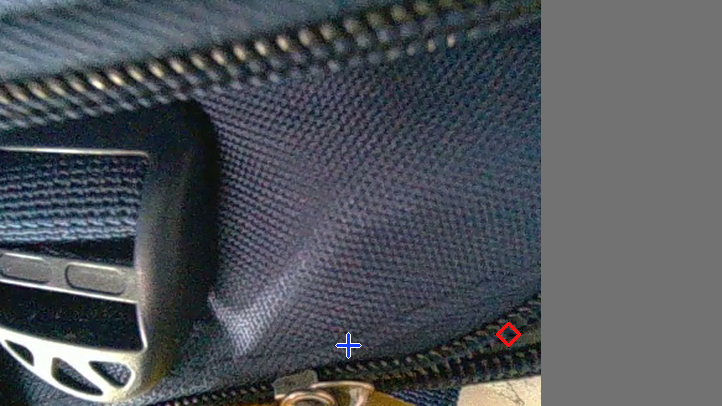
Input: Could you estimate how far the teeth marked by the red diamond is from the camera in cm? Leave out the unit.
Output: 6.3
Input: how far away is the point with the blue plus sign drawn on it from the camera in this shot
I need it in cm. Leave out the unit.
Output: 6.5
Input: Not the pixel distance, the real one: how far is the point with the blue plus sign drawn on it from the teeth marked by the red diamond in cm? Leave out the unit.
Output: 2.2
